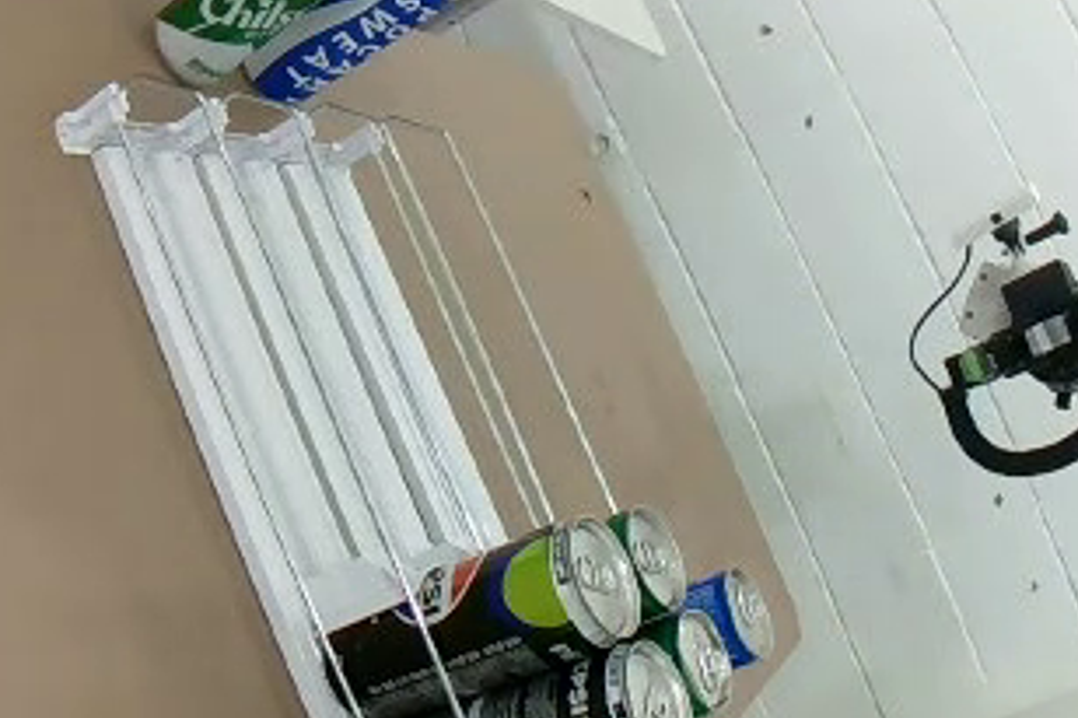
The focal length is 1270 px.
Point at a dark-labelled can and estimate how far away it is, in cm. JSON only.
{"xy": [547, 604], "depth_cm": 49.2}
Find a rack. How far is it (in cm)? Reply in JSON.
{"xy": [313, 394], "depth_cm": 64.0}
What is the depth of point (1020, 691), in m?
1.858
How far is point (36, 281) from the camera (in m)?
0.513
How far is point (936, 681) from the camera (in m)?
1.922
